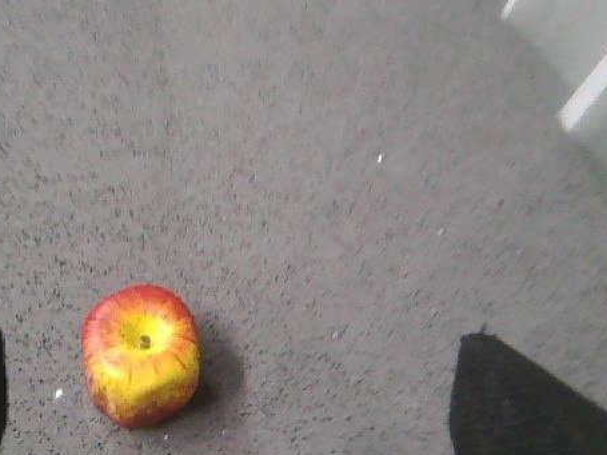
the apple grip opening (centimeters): 6.0
